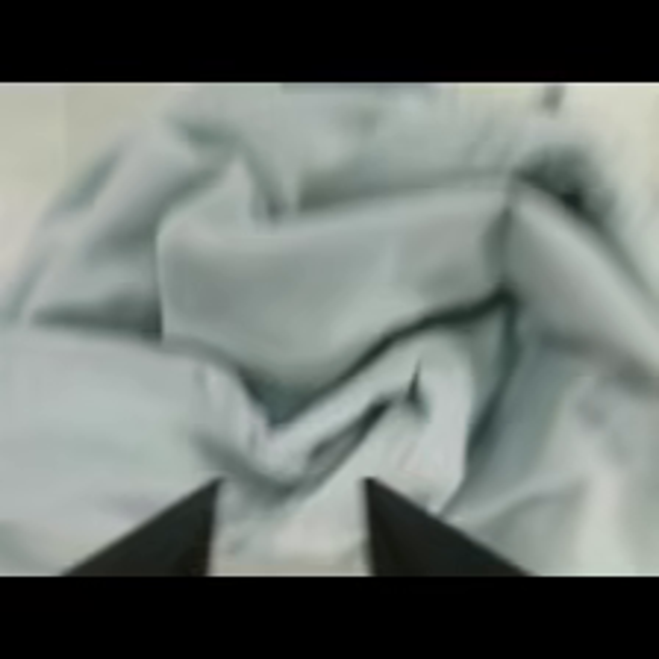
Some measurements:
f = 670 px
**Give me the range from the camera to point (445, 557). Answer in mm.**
141 mm

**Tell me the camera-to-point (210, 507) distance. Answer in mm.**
175 mm

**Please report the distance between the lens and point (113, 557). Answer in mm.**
138 mm

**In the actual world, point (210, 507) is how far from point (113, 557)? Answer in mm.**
40 mm

